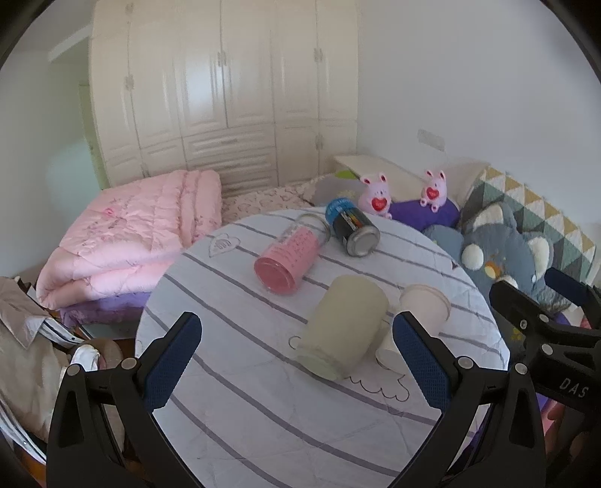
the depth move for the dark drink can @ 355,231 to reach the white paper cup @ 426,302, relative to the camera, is closer
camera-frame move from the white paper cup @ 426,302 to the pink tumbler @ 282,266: 16.8 cm left, 3.8 cm up and 7.1 cm forward
